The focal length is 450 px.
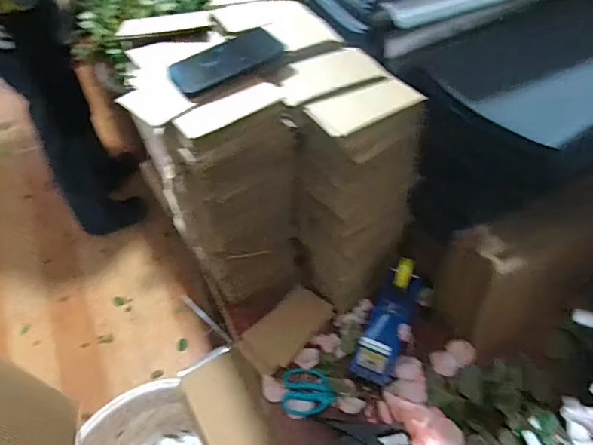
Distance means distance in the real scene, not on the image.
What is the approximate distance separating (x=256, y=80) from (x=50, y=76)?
4.327ft

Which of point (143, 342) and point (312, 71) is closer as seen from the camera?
point (312, 71)

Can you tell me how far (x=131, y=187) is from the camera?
7.059 ft

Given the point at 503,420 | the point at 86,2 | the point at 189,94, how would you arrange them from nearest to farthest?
the point at 189,94
the point at 503,420
the point at 86,2

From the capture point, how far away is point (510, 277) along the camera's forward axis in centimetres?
75.3

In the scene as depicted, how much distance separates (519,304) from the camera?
2.437 feet

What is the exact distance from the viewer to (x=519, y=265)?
2.434ft

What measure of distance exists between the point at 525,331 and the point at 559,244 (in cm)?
15.1

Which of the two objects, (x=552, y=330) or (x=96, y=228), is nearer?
(x=552, y=330)

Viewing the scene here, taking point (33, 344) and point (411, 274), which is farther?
point (33, 344)

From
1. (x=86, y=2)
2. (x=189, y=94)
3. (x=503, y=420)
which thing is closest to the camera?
(x=189, y=94)

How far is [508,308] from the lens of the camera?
75.4cm

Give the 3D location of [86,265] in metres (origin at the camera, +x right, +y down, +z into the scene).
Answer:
(-1.010, 0.208, 2.128)

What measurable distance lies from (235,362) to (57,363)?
1260mm

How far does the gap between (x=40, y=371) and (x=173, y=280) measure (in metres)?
0.622

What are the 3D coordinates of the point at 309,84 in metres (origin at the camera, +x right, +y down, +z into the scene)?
(0.018, -0.193, 0.629)

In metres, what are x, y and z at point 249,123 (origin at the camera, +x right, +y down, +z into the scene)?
(-0.063, -0.130, 0.588)

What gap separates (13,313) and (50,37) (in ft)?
3.773

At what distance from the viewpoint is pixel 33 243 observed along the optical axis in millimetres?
2033

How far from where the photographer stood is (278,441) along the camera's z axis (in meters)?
0.696

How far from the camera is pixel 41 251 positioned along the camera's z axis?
2.030m

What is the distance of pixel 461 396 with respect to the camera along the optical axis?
70.7cm

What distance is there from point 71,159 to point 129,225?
0.478 m
